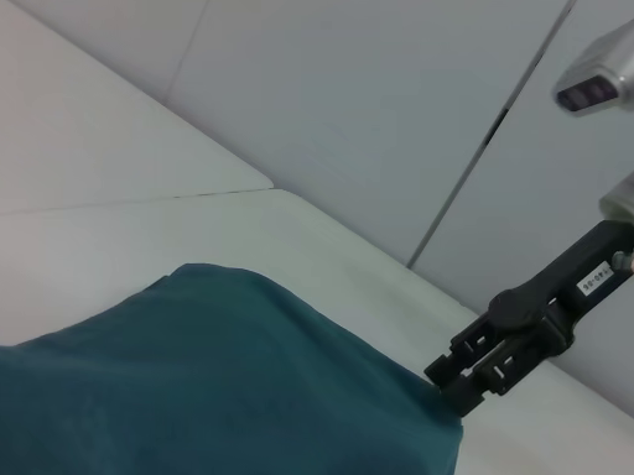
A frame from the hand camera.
further back: the spot at pixel (x=568, y=152) or the spot at pixel (x=357, y=377): spot at pixel (x=568, y=152)
further back: the spot at pixel (x=451, y=454) or the spot at pixel (x=539, y=175): spot at pixel (x=539, y=175)
further back: the spot at pixel (x=203, y=433) or the spot at pixel (x=530, y=205): spot at pixel (x=530, y=205)
the spot at pixel (x=549, y=98) z-depth (cm): 76.8
est. distance the spot at pixel (x=568, y=152) to the spot at pixel (x=530, y=205) (cm): 6.4
